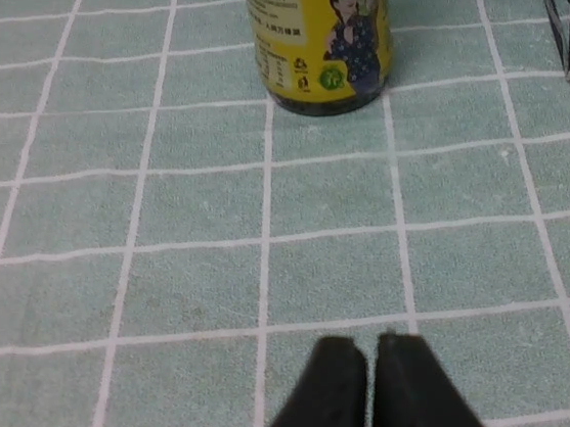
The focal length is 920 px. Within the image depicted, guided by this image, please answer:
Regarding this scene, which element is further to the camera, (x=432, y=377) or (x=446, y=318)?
(x=446, y=318)

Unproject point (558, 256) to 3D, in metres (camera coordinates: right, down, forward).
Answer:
(0.091, 0.015, 0.305)

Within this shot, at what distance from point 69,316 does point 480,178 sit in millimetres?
152

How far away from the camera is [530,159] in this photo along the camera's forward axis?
13.38 inches

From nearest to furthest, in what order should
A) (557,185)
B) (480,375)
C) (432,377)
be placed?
(432,377) < (480,375) < (557,185)

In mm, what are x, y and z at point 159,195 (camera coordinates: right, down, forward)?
(-47, -7, 350)

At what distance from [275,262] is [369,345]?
0.05 metres

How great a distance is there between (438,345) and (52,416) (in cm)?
11.9

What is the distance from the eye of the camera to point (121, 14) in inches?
17.49

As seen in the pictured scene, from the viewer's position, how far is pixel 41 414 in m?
0.29

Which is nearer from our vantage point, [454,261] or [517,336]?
[517,336]

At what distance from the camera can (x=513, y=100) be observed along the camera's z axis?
365 mm

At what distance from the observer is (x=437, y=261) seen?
0.31 metres

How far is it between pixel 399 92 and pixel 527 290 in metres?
0.11

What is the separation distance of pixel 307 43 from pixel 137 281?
0.357 feet

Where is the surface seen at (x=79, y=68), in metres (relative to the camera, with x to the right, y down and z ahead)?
(-0.091, -0.065, 0.416)

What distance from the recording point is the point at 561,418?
26.3cm

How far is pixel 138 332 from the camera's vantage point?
305mm

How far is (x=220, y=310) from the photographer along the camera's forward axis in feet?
1.01

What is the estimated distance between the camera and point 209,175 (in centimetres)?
35.5

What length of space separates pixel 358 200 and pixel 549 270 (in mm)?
73

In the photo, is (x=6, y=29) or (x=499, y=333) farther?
(x=6, y=29)

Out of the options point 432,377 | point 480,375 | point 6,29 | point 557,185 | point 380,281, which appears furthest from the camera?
point 6,29
